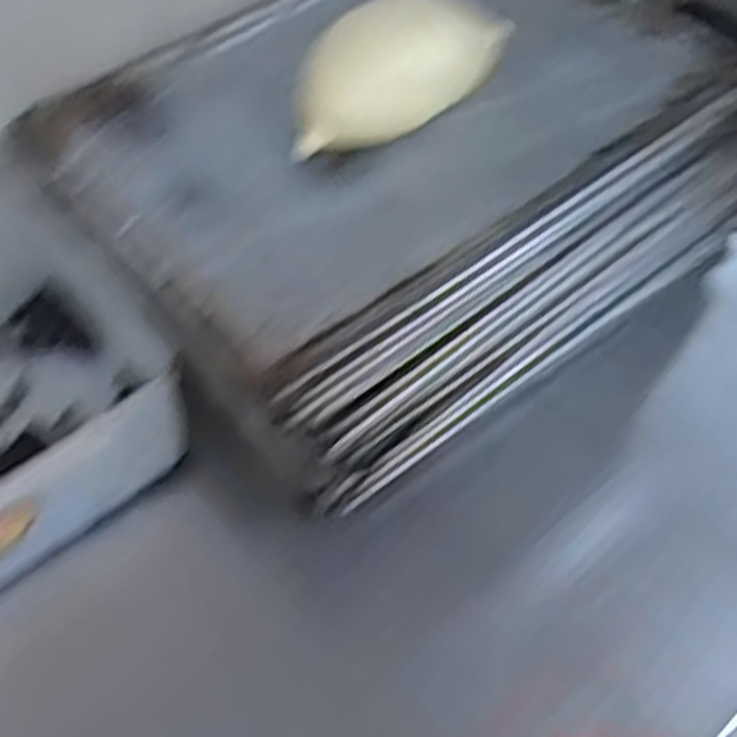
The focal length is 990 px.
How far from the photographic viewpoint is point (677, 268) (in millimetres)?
775

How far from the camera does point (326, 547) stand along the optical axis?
70.3cm

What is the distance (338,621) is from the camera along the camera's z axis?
68.6 cm

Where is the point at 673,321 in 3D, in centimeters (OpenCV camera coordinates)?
(24.2, -3.7, 77.7)

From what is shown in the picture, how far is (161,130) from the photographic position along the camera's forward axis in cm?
74.2

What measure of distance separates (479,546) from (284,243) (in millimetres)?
251

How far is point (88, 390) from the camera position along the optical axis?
2.552ft

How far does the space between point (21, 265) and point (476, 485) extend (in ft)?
1.31

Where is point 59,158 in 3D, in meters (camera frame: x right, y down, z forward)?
(-0.225, -0.153, 0.729)

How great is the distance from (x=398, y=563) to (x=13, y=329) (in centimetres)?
37.3

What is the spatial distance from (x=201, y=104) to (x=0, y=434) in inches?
11.57

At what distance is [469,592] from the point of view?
69.0 centimetres

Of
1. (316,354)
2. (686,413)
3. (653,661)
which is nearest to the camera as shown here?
(316,354)

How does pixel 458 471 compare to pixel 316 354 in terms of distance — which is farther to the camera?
pixel 458 471

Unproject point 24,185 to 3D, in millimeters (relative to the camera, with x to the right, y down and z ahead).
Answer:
(-265, -141, 773)

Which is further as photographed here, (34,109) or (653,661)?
(34,109)

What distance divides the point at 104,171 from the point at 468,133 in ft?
0.87

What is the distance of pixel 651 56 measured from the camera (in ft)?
2.51

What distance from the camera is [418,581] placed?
27.38 inches

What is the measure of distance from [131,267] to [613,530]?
0.38 m

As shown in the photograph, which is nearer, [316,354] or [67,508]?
[316,354]

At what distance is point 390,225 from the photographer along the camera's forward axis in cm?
67.1

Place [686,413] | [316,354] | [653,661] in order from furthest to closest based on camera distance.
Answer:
[686,413], [653,661], [316,354]
